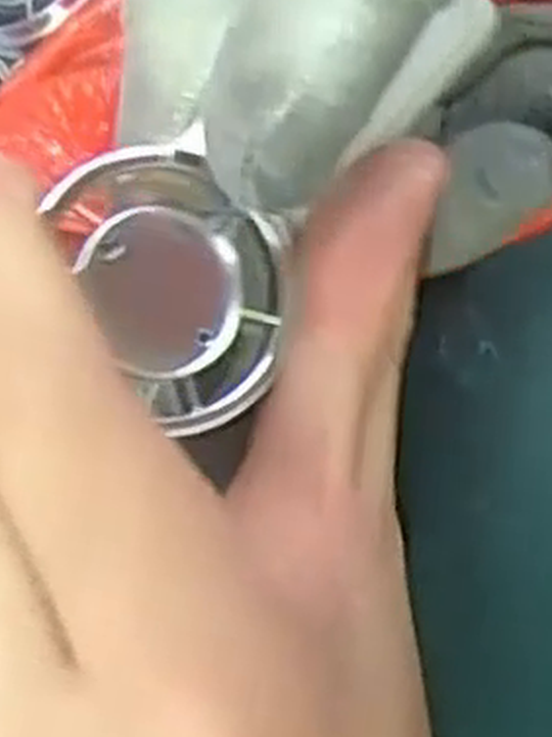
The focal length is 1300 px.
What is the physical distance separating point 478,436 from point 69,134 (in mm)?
113

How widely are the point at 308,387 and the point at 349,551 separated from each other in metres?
0.023

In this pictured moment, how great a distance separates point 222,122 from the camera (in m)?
0.165

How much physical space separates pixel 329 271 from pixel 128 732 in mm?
68

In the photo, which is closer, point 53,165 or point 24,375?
point 24,375

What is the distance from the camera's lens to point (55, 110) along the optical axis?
0.266m

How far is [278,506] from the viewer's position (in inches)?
6.94

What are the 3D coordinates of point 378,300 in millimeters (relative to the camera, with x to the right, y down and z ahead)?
(14, -9, 178)

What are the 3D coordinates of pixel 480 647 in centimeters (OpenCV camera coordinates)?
(4.6, 6.2, 29.2)

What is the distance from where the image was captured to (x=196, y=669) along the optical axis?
13.8 cm

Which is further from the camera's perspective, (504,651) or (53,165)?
(504,651)

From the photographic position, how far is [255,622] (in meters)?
0.145

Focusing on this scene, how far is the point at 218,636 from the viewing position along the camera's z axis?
14.1 cm

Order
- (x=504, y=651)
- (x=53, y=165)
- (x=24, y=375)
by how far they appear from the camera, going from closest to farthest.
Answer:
(x=24, y=375) → (x=53, y=165) → (x=504, y=651)

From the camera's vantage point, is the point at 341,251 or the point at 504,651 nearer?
the point at 341,251

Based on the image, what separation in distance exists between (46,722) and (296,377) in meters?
0.059

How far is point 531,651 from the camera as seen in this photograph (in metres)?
0.294

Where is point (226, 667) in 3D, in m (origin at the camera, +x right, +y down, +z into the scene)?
(-0.005, 0.032, 0.139)

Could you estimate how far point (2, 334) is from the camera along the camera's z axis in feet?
0.495

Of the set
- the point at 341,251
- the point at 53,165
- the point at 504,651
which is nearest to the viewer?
the point at 341,251

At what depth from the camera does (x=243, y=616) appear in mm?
145

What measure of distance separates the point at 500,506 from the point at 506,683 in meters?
0.039
